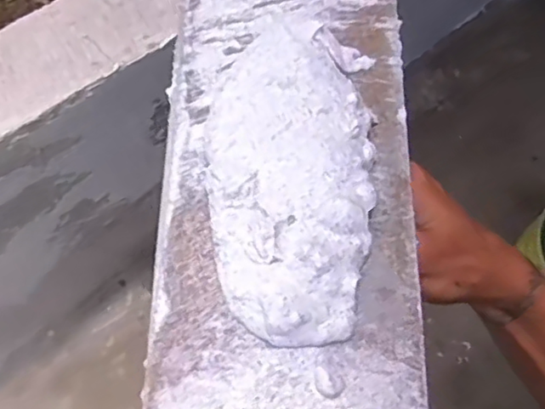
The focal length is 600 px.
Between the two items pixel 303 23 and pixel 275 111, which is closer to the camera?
pixel 275 111

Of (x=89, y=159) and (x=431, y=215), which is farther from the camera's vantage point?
(x=89, y=159)

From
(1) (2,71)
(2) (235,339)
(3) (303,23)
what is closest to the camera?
(2) (235,339)

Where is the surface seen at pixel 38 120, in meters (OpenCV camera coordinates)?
(-0.196, -0.071, 0.516)

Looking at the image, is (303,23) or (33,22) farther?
(33,22)

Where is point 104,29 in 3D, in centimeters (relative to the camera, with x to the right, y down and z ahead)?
(-15.1, -15.7, 55.2)

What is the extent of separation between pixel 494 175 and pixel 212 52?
0.72 metres

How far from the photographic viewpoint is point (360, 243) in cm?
24.4

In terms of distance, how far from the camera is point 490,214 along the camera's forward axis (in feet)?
3.11

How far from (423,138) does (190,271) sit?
2.511 feet

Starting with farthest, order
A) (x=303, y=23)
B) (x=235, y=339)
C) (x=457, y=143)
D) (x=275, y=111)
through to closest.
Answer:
(x=457, y=143), (x=303, y=23), (x=275, y=111), (x=235, y=339)

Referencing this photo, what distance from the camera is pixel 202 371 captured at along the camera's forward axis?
0.23 metres

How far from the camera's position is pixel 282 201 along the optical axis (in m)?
0.25

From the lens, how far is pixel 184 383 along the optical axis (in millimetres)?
233

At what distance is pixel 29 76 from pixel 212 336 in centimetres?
37.8

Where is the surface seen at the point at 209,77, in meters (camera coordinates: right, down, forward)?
(-0.030, -0.060, 0.288)

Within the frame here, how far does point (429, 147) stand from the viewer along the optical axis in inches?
37.30

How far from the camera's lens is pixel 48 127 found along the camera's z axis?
527 mm

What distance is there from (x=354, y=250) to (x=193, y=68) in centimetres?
11.9

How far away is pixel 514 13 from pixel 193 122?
82.3 centimetres

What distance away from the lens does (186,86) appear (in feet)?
0.94

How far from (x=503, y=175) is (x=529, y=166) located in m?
0.04

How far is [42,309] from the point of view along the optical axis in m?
0.81
